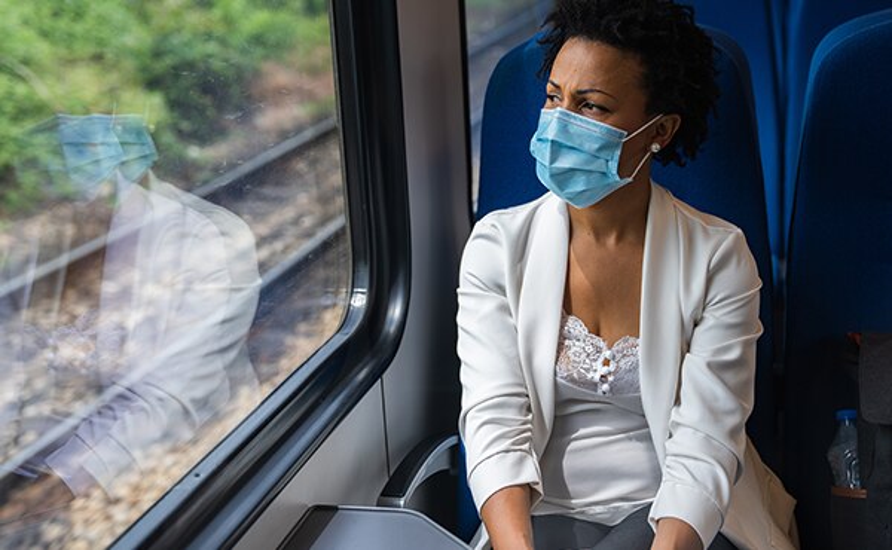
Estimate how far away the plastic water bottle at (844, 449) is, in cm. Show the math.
Endpoints: (839, 410), (845, 488)
Real size ≈ 13.5 cm
Size in pixels = √((845 − 839)² + (488 − 410)²) = 78 px
Focal length ≈ 1050 px
Depth = focal length × real size ÷ size in pixels = 1050 × 13.5 ÷ 78 = 181.7 cm
